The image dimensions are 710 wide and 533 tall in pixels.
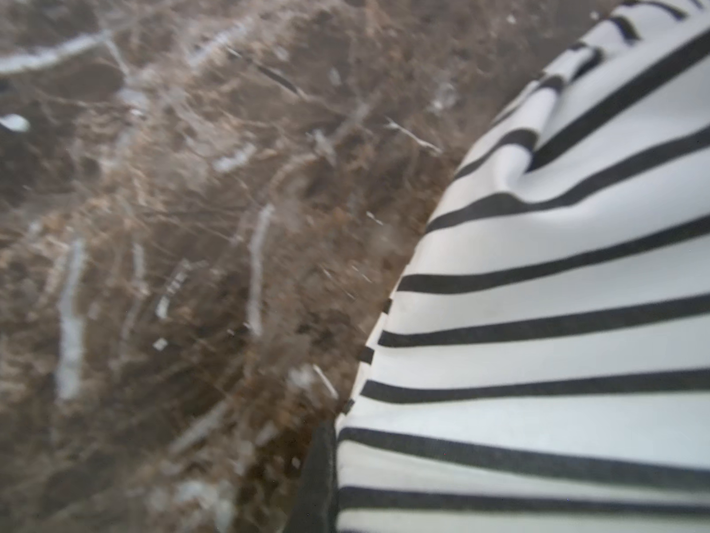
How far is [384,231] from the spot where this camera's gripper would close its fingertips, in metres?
0.067

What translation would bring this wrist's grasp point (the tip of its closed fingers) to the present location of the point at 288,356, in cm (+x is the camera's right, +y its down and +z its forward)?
(-1.7, -2.2, 0.4)

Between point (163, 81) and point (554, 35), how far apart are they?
0.575 feet

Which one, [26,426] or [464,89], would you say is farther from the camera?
[464,89]

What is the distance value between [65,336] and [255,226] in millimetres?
61

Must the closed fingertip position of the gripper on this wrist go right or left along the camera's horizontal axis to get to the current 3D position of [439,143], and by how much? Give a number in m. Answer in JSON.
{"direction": "right", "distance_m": 0.040}

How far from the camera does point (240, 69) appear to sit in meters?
0.102

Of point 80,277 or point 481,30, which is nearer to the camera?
point 80,277

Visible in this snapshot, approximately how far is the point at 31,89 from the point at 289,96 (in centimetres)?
7.7

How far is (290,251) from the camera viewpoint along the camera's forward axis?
10.2 cm

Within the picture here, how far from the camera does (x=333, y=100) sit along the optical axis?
0.112m

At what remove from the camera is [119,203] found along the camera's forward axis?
87mm

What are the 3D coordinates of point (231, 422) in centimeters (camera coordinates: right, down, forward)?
(-3.9, 4.6, 9.2)

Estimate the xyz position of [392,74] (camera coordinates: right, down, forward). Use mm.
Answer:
(15, -72, 121)

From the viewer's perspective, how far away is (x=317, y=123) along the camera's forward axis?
0.358 feet

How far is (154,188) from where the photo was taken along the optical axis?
0.297 ft

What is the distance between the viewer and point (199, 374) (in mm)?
90

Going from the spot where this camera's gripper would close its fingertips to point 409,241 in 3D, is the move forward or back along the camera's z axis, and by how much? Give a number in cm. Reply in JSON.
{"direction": "forward", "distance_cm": 2.1}

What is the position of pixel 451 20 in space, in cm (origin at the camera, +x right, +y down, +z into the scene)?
(4.1, -10.0, 13.2)

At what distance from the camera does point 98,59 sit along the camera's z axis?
8.8cm

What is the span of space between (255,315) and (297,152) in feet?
0.182

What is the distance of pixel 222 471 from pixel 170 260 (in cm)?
6.3

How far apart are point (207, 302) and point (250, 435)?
42 millimetres

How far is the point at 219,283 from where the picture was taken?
0.094 m

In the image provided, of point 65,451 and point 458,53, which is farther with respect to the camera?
point 458,53
